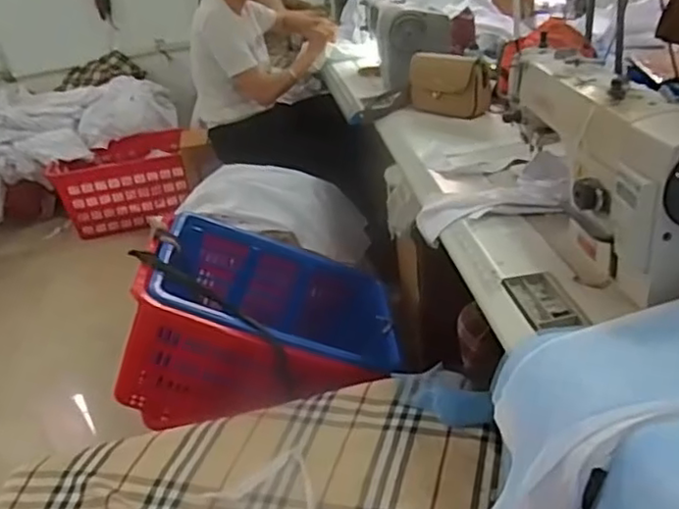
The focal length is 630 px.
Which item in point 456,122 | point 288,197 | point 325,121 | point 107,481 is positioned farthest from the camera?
point 325,121

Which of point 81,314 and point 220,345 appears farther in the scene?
point 81,314

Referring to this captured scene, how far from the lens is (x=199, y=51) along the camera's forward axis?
2.095 metres

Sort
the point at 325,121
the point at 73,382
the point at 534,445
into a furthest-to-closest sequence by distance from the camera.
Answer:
the point at 325,121
the point at 73,382
the point at 534,445

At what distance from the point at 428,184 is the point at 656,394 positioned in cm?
67.4

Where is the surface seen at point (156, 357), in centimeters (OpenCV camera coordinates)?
(-36.5, 20.6, 127.8)

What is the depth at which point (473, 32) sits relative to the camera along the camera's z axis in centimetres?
199.0

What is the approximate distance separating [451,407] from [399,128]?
671 mm

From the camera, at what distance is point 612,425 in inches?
22.47

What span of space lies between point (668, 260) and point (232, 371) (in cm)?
86.7

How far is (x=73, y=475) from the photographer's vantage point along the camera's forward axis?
1038mm

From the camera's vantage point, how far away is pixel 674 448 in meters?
0.526

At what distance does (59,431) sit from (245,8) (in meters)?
1.498

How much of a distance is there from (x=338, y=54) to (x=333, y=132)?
12.08 inches

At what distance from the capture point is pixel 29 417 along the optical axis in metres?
1.944

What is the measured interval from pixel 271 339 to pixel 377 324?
310 millimetres

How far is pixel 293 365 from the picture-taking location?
1.270m

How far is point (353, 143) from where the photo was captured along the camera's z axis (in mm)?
2424

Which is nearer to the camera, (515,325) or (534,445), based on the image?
(534,445)

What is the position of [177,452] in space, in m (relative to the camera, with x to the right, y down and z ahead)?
(-0.272, 0.332, 1.069)

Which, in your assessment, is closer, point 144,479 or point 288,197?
point 144,479

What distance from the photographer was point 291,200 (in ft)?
6.117

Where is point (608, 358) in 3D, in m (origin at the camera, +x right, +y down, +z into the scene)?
(0.278, 0.107, 0.639)
